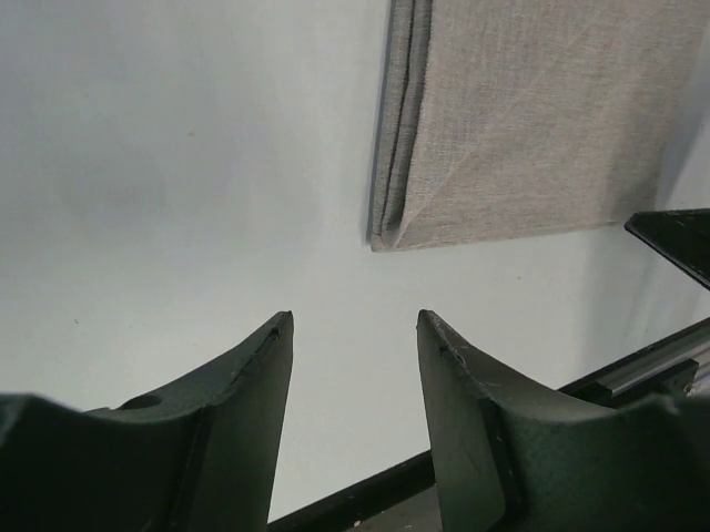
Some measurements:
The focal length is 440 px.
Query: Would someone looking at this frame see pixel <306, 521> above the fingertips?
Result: No.
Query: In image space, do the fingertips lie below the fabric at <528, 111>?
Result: Yes.
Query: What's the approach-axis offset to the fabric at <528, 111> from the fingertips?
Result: Roughly 140 millimetres.
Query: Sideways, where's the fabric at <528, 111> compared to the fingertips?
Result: It comes to 98 millimetres right.
